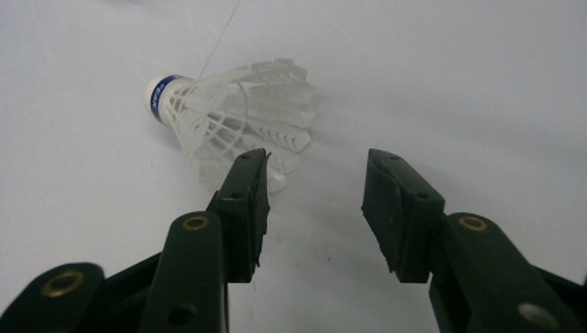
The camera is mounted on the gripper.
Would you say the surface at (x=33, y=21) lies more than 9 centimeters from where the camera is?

Yes

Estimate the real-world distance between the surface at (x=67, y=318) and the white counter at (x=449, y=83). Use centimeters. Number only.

16.7

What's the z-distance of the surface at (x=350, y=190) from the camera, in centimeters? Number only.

14.1

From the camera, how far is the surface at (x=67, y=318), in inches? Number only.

1.9

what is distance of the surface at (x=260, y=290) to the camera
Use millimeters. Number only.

133

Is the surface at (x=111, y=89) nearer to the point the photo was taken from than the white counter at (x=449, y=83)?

No

